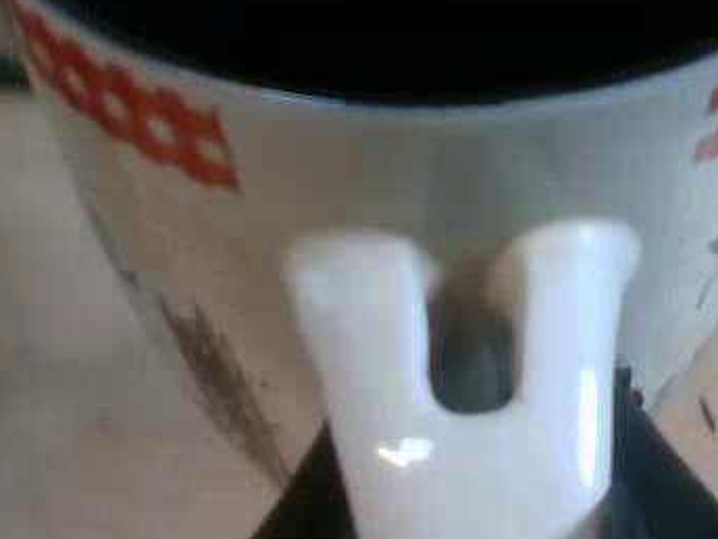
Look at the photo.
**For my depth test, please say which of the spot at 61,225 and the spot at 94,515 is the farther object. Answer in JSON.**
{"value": "spot at 61,225"}

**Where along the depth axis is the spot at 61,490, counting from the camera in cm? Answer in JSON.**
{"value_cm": 21.5}

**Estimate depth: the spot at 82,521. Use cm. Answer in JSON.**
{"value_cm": 21.1}

